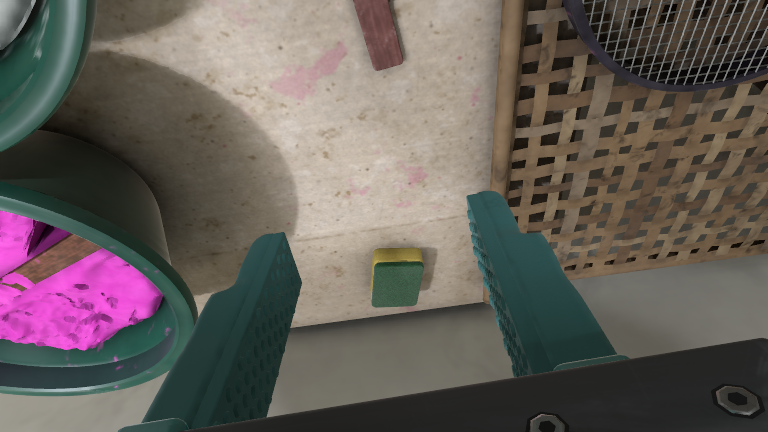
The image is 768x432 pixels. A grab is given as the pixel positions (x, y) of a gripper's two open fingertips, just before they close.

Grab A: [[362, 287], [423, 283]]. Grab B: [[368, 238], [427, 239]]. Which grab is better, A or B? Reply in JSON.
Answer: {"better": "A", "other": "misses"}

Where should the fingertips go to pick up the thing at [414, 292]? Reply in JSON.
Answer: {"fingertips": [[364, 273], [425, 271]]}

